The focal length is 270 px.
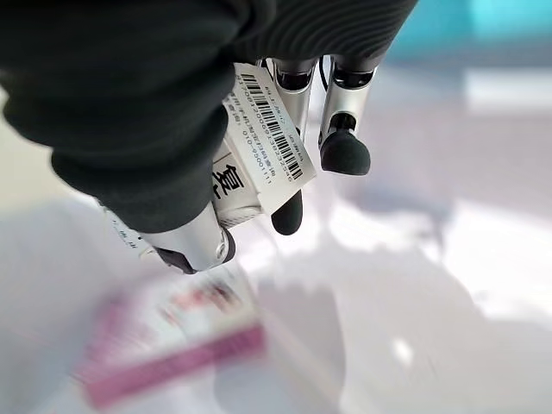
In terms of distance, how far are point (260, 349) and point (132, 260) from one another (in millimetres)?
130

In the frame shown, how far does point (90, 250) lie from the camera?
203 millimetres

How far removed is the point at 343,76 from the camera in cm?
8.8

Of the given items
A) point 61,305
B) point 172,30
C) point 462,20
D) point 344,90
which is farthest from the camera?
point 61,305

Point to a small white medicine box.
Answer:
[259, 142]

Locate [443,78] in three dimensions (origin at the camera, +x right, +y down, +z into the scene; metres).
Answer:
(0.103, -0.078, 0.159)

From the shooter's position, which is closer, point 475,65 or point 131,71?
point 131,71

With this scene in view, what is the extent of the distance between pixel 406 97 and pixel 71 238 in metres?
0.26

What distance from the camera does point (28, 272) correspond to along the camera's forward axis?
188mm

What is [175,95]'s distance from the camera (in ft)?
0.12

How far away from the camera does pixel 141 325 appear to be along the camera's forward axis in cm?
16.2

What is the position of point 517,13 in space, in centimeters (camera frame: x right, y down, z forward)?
(11.4, -9.0, 12.1)

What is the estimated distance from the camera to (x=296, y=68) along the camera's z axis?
88 millimetres

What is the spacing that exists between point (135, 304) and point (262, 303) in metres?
0.09

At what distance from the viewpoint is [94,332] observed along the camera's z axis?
181mm

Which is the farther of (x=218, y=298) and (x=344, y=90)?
(x=218, y=298)

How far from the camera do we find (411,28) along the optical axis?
166mm
